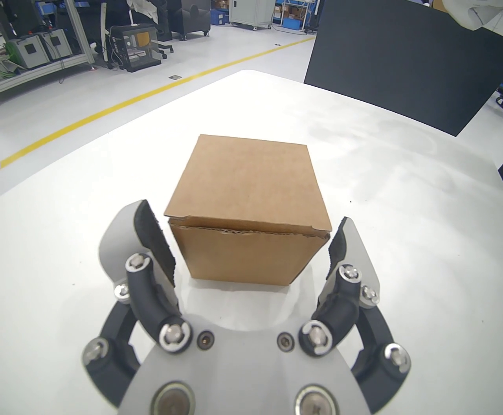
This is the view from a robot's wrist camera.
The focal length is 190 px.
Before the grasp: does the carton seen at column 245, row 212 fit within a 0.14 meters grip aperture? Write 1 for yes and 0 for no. 1
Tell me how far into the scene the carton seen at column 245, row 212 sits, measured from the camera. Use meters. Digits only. 0.096
